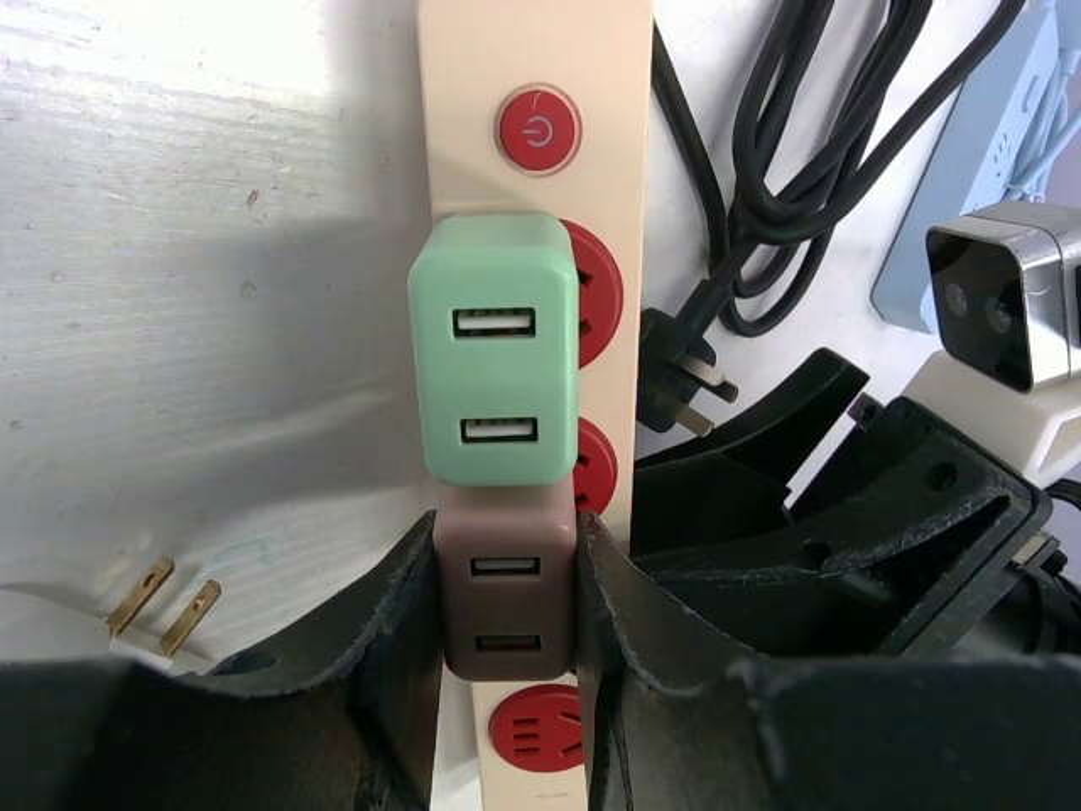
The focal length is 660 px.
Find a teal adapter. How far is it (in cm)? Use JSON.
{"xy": [494, 277], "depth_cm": 10.0}
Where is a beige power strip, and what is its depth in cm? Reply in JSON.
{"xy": [516, 71], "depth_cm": 11.6}
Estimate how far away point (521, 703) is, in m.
0.18
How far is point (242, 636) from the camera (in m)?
0.16
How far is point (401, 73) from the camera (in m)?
0.15
